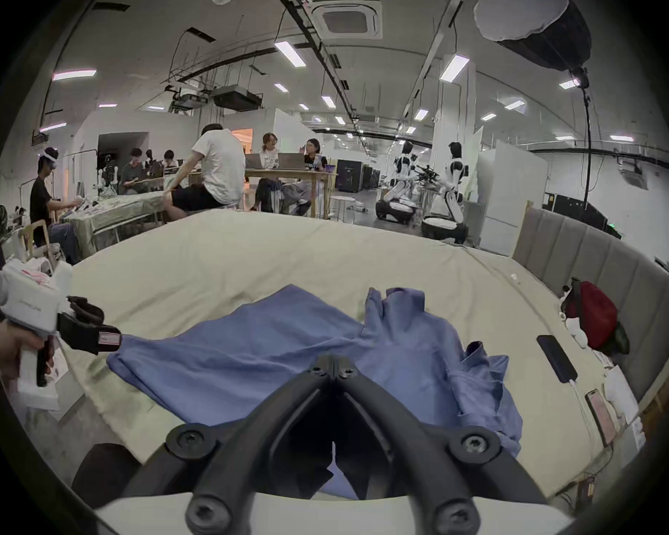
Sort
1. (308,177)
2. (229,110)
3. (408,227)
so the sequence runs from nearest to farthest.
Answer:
(308,177) < (408,227) < (229,110)

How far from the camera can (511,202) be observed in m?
2.192

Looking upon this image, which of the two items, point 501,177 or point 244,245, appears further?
point 501,177

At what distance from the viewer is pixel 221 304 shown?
37.5 centimetres

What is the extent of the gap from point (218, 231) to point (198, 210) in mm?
927

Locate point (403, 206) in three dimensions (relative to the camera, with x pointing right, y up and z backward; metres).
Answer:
(1.270, 1.136, -3.547)

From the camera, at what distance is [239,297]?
0.407m

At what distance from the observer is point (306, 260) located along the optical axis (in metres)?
0.615

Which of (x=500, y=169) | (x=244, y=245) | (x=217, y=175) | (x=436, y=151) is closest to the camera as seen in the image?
(x=244, y=245)

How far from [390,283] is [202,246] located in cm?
64.0

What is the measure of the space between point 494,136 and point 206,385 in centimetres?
890.1

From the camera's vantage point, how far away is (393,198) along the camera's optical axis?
3.643m

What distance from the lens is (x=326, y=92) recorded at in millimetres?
5561

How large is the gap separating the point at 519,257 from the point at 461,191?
230.1 centimetres

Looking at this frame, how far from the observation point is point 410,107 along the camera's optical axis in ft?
19.112

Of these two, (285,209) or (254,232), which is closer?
(254,232)

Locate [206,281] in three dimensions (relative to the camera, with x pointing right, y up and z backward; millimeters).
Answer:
(-315, -35, -440)

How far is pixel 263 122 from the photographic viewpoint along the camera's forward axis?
5638 millimetres

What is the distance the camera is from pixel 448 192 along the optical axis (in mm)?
2549

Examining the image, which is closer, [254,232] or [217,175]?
[254,232]

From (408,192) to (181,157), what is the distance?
726.6 centimetres

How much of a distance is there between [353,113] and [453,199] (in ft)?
22.746

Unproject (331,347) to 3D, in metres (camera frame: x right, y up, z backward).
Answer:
(-0.005, -0.124, -0.302)
